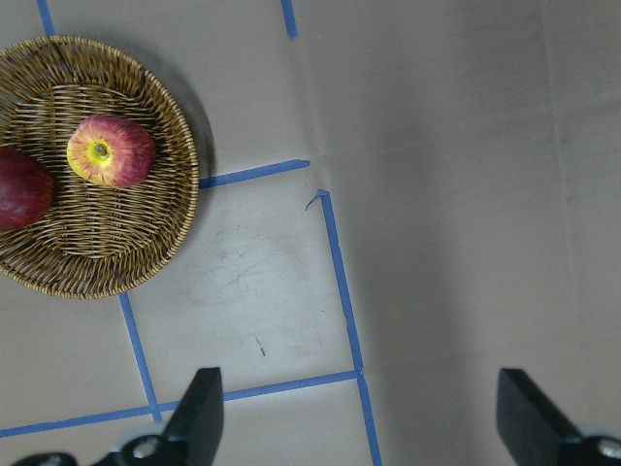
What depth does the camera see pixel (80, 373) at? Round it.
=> 52 centimetres
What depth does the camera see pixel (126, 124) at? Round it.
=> 41 centimetres
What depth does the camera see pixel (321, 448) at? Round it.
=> 52 centimetres
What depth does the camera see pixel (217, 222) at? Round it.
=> 48 centimetres
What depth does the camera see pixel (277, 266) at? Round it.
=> 48 centimetres
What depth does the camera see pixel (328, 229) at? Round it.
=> 47 centimetres
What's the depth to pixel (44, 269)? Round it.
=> 47 centimetres
